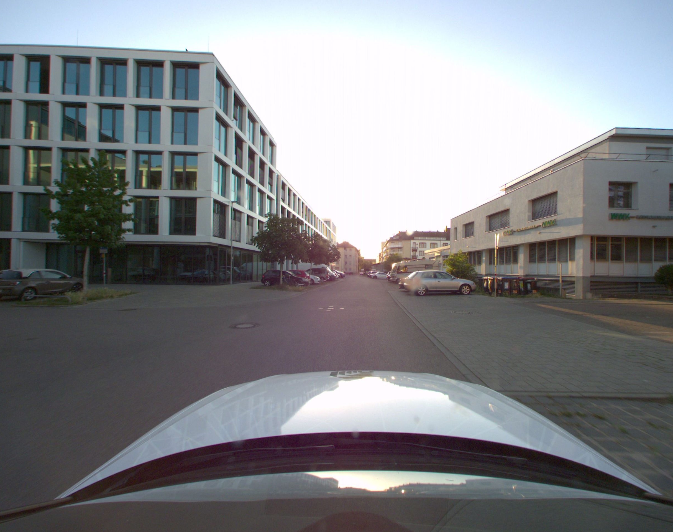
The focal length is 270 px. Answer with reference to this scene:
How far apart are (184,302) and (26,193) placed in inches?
756

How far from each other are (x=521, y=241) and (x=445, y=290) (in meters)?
12.4

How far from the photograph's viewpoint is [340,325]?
7292 mm

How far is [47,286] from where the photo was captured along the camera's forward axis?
14.2 metres

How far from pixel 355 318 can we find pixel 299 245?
1375 centimetres

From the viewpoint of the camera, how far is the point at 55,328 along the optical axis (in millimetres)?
7488

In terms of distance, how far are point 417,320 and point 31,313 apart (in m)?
13.3

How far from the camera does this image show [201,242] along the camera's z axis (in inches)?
828

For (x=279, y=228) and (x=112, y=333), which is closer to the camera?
(x=112, y=333)

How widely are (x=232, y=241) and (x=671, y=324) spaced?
25.4 m

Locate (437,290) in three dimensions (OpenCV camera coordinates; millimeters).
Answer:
(5740, 1397, 15039)

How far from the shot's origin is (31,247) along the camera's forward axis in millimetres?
21826

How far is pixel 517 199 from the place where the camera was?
22.7 meters

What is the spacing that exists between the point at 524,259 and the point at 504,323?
19.0 meters

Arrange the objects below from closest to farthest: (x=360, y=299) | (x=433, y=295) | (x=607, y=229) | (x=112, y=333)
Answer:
(x=112, y=333)
(x=360, y=299)
(x=433, y=295)
(x=607, y=229)

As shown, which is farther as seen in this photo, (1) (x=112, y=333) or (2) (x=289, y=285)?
(2) (x=289, y=285)

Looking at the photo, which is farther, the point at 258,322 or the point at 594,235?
the point at 594,235

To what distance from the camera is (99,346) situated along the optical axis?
5630 millimetres

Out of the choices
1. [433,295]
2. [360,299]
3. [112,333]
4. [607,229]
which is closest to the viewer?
[112,333]

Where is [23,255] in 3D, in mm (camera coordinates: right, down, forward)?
(-23511, -759, 21305)

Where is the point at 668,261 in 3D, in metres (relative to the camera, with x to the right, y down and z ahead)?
(22.46, -0.32, 17.14)

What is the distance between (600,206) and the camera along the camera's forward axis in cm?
1635

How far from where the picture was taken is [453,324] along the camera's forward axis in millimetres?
7136
